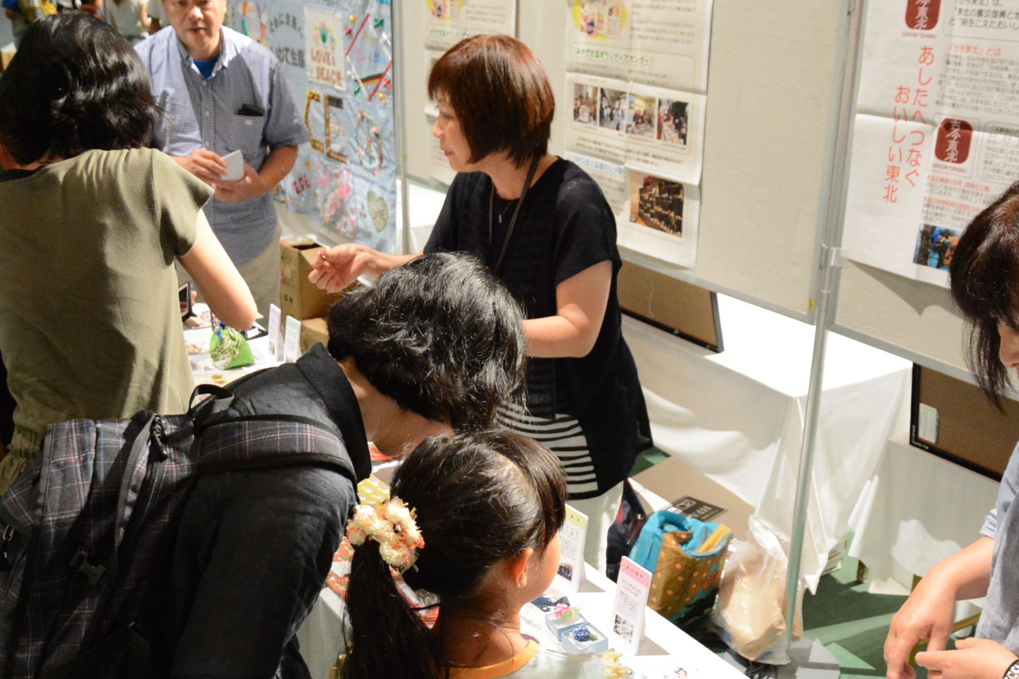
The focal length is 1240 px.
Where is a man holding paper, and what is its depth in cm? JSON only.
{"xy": [223, 113], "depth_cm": 276.6}
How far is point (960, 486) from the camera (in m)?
2.103
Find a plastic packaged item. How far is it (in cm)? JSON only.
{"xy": [755, 592], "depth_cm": 229.5}
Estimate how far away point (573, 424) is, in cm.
192.4
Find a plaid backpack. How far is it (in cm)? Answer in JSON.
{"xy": [86, 613], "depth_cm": 114.5}
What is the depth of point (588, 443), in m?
1.939
